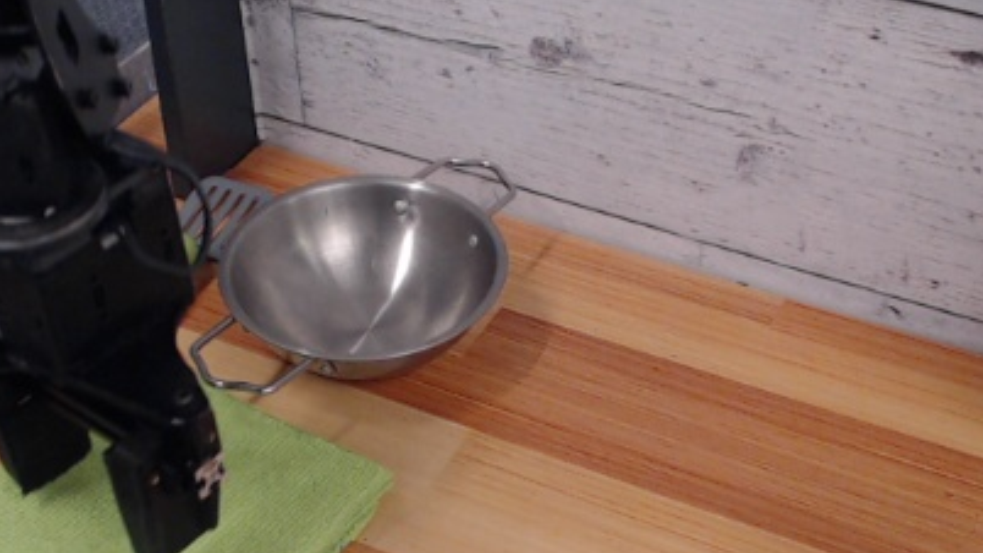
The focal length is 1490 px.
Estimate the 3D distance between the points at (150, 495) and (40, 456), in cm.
7.2
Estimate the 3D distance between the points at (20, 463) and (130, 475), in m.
0.069
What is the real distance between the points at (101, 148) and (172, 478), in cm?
9.0
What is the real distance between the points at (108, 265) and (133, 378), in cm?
3.0
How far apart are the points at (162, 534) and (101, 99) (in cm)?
11.9
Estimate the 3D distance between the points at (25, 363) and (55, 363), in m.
0.011
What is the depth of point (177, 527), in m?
0.426
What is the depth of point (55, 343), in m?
0.383
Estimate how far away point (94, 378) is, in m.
0.389
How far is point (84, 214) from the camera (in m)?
0.364
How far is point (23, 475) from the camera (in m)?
0.449
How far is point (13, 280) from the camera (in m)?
0.376
